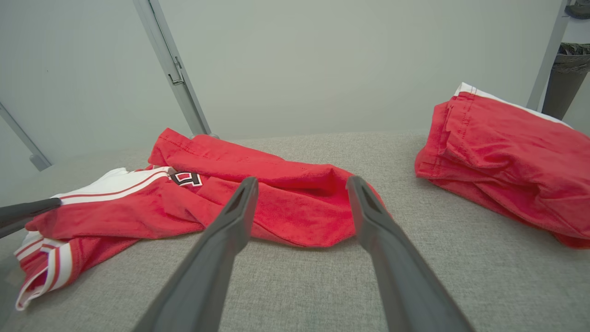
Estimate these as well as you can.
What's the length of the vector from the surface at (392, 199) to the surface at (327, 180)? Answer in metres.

0.067 m.

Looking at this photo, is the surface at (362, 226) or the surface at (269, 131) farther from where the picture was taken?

The surface at (269, 131).

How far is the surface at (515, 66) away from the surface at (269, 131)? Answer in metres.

0.646 m.

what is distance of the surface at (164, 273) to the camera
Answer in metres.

0.191 m.

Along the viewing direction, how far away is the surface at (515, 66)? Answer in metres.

0.500 m.

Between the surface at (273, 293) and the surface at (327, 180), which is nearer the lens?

The surface at (273, 293).

